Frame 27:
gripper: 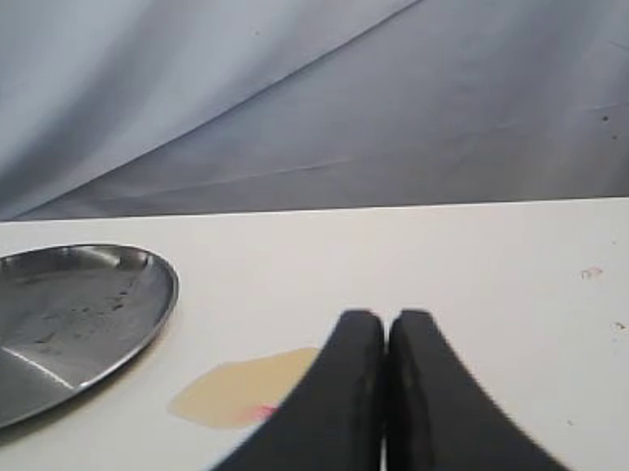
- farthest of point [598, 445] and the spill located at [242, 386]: spill located at [242, 386]
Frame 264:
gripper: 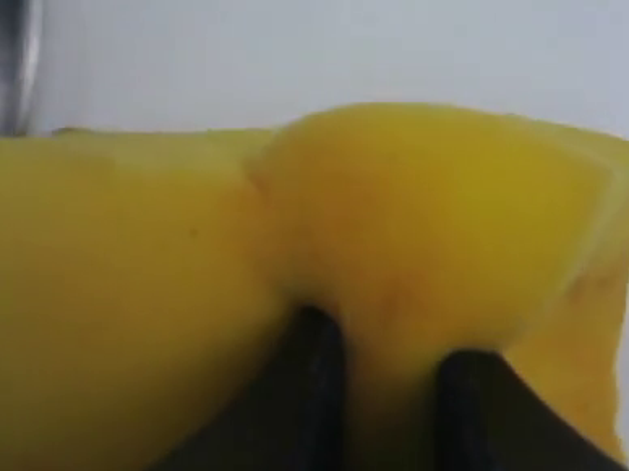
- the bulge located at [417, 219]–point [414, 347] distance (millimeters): 19
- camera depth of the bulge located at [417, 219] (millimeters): 121
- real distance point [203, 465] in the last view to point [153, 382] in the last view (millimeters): 53
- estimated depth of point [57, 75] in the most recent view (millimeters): 189
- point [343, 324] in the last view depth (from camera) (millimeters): 119
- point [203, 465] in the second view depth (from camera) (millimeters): 76
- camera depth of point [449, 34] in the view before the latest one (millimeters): 1139
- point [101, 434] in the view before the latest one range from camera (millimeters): 511
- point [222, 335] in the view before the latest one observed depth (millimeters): 589
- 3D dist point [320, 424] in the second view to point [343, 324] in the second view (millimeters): 32
